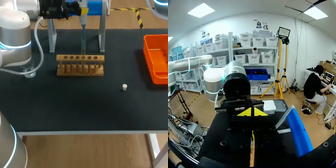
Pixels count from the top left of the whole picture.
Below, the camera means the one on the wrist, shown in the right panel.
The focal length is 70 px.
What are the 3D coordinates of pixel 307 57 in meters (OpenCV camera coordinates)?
(1.983, -0.949, 1.982)

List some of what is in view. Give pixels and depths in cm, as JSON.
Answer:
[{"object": "blue bar", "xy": [299, 134], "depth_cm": 19.0}]

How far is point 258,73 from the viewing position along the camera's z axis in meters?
1.948

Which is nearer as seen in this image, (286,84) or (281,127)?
(281,127)

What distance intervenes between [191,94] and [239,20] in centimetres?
318.3

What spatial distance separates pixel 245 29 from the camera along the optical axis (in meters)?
1.814

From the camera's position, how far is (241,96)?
19.7 cm

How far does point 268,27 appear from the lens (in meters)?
1.738

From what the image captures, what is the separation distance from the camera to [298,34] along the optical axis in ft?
5.555

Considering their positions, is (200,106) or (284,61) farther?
(284,61)

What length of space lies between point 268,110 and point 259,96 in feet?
5.191

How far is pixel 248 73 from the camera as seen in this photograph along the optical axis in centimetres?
212.7

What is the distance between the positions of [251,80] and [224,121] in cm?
143.1

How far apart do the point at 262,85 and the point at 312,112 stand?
5.415 feet

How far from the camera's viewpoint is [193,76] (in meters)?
2.469

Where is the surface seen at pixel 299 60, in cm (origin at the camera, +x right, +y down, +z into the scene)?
(162.0, -79.1, 207.8)

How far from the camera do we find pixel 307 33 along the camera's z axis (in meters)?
1.601
